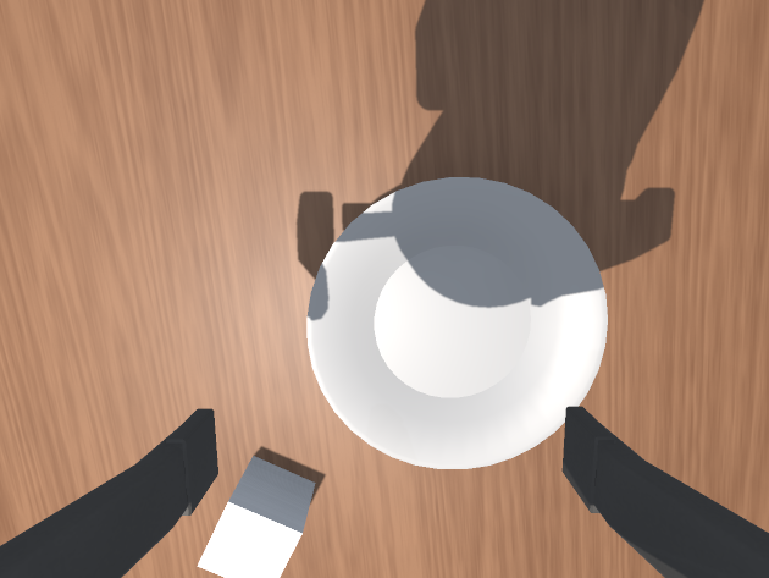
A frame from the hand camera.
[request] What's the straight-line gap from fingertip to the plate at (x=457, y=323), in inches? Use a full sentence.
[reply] The straight-line distance between the gripper tips and the plate at (x=457, y=323) is 4.4 inches.
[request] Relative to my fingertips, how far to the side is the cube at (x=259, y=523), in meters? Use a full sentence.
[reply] Compared with the fingertips, the cube at (x=259, y=523) sits off to the side by 0.061 meters left.
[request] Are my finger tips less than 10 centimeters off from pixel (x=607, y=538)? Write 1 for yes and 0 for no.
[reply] 0
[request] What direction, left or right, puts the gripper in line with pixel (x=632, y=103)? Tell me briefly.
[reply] Pixel (x=632, y=103) lies to the gripper's right.
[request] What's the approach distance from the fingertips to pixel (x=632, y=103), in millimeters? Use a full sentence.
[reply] The approach-axis offset between the TCP and pixel (x=632, y=103) is 110 millimeters.
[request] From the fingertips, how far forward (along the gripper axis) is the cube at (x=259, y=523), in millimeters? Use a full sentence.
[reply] Depth-wise, along the approach, the cube at (x=259, y=523) lies in front of the fingers by 72 millimeters.
